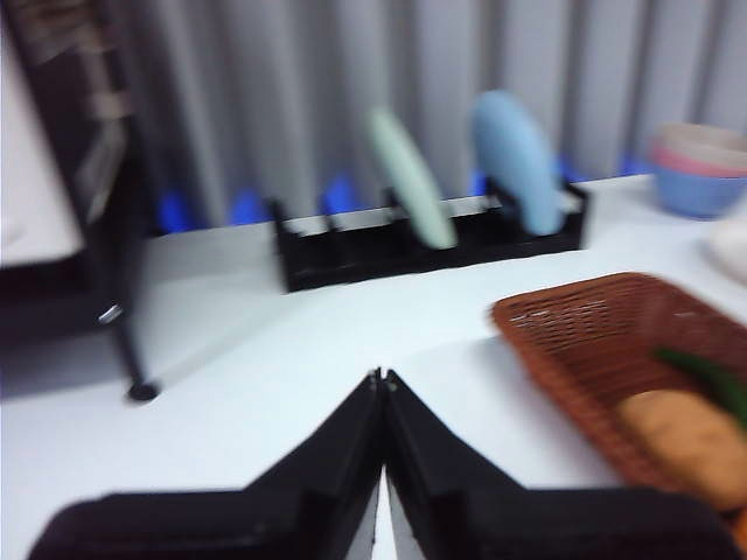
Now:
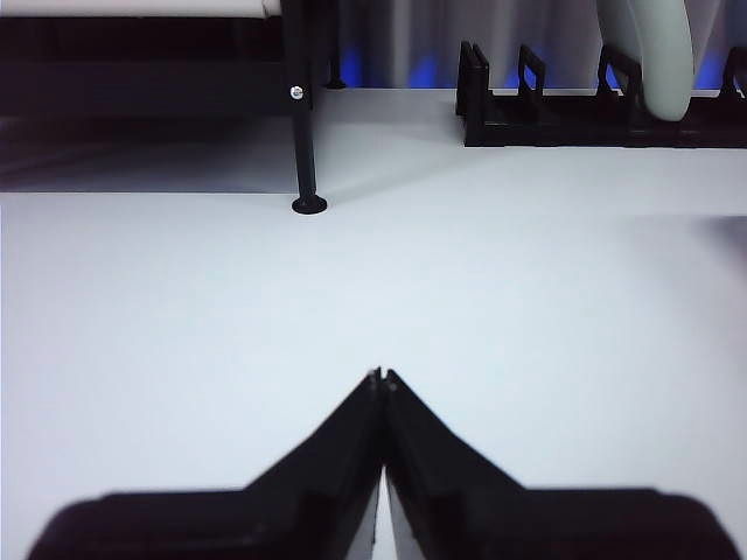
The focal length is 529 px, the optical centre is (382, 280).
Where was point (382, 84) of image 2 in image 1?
[204, 224]
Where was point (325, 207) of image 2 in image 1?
[156, 391]
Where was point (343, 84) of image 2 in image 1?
[165, 230]
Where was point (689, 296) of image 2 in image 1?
[462, 426]
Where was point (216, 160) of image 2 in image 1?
[40, 352]
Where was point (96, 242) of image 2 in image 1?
out of view
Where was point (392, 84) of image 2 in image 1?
[213, 224]
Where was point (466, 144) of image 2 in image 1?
[287, 289]
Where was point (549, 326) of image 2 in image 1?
hidden
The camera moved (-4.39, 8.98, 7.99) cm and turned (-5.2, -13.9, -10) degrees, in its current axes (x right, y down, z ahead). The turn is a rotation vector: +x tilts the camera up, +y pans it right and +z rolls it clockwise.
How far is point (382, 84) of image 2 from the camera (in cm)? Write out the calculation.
Match in image 1: (204, 224)
Lens distortion: small
With the camera's turn undone = (204, 224) rotated by (5.2, 13.9, 10) degrees = (352, 160)
Disparity in y = 160 − 84 = 76 px
Pixels from centre = 160 − 280 = -120 px
Depth = (focal length × move down − pixels from centre × move ahead) ÷ disparity = (529 × 8.98 − (-120) × 7.99) ÷ 76 = (4750.42 − (-958.8)) ÷ 76 = 5709.22 ÷ 76 = 75.1 cm
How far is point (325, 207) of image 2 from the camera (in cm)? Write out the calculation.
Match in image 1: (156, 391)
Lens distortion: small
With the camera's turn undone = (156, 391) rotated by (5.2, 13.9, 10) degrees = (287, 309)
Disparity in y = 309 − 207 = 102 px
Pixels from centre = 309 − 280 = 29 px
Depth = (focal length × move down − pixels from centre × move ahead) ÷ disparity = (529 × 8.98 − 29 × 7.99) ÷ 102 = (4750.42 − 231.71) ÷ 102 = 4518.71 ÷ 102 = 44.3 cm
